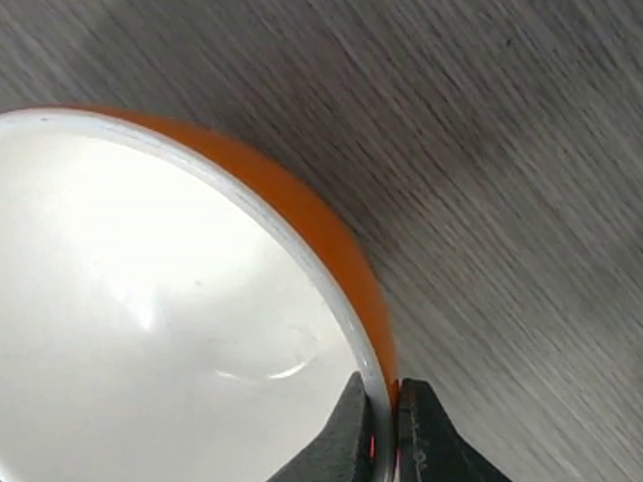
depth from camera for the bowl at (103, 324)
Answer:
Close to 184 mm.
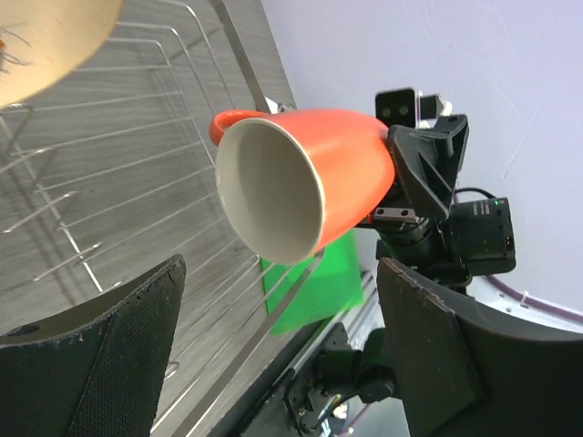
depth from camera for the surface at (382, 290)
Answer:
Close to 142 mm.
